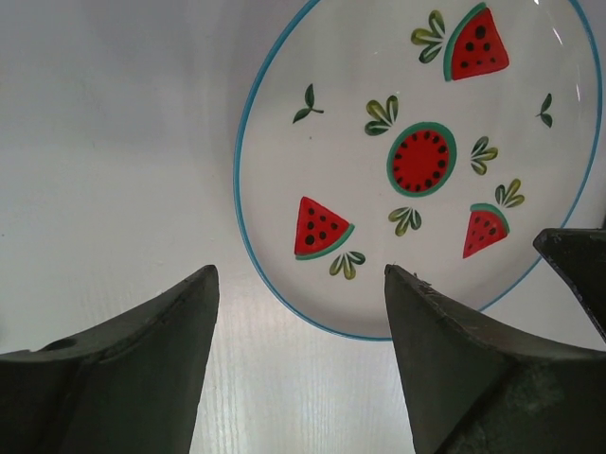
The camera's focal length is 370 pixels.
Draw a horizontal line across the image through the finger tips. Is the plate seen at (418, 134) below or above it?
above
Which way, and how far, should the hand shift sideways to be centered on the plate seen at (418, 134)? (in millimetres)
right by 62
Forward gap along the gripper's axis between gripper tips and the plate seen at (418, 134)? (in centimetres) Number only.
7.9
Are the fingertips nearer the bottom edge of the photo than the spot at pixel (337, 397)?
no
